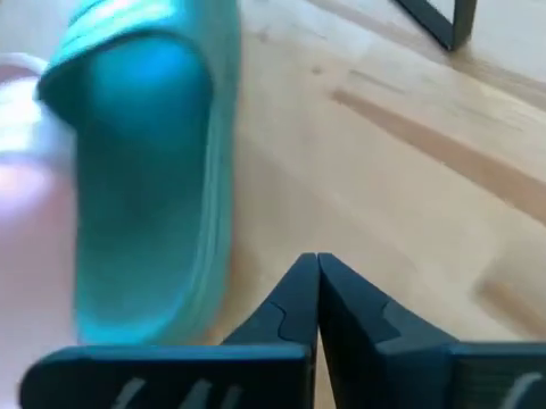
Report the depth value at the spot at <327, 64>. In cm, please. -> ~20.9 centimeters
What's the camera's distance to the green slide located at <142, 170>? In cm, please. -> ~21.6 centimeters
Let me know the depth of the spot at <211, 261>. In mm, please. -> ~180 millimeters
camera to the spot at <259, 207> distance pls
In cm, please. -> ~20.0 centimeters
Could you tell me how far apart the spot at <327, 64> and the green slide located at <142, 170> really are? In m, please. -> ~0.122 meters
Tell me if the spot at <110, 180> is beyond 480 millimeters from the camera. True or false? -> False
